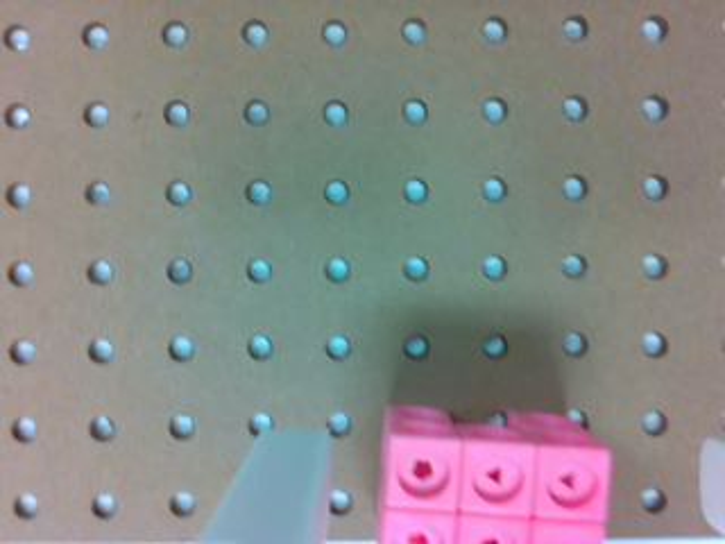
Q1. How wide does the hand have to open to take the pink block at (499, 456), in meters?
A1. 0.019

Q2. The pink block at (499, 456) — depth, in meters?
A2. 0.185

